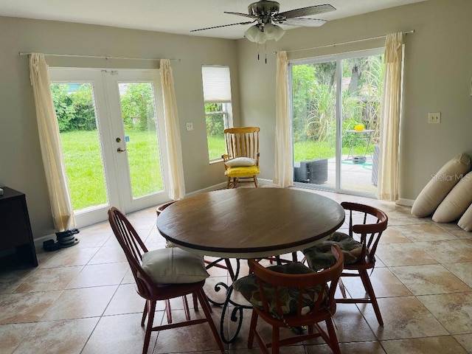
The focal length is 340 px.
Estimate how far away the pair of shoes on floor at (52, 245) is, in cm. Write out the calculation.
Edges: (42, 245), (59, 245)
Real size ≈ 18.8 cm
Apparent size = 59 - 42 = 17 px
Depth = focal length × real size / apparent size = 340 × 18.8 / 17 = 376.0 cm
